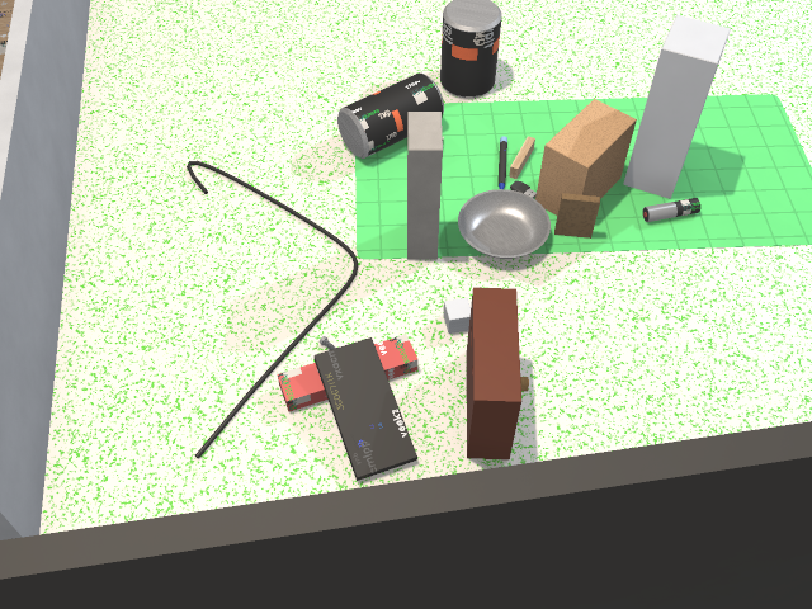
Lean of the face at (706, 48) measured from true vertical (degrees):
90 deg
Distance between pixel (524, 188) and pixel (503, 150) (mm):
69 millimeters
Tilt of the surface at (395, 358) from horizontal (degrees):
1 deg
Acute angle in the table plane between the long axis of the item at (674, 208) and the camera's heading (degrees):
76 deg
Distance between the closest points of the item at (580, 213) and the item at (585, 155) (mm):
8 millimeters
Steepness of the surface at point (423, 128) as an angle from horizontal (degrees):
0 deg
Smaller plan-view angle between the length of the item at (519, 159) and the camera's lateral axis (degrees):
65 deg
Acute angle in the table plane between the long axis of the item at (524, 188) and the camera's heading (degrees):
49 deg
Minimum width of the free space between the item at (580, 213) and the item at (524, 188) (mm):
50 millimeters
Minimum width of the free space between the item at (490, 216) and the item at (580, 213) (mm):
8 millimeters
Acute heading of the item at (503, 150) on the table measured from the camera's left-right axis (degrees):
84 deg
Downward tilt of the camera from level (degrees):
53 deg
